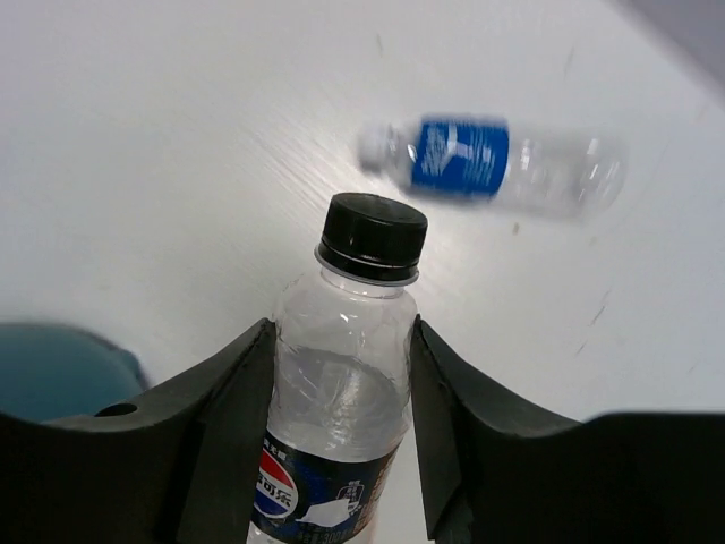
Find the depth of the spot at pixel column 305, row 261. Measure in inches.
16.2 inches.
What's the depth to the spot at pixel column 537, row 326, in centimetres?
42.0 centimetres.
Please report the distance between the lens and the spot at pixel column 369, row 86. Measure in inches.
16.1 inches.
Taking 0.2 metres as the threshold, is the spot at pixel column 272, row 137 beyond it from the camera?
Yes.
